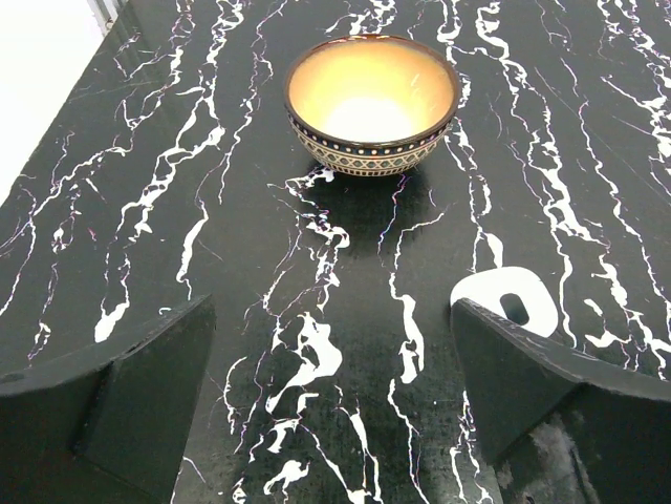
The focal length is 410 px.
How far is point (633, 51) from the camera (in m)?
0.369
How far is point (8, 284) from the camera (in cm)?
25.6
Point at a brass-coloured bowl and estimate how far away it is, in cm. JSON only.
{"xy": [371, 100], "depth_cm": 29.7}
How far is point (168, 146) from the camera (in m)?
0.318
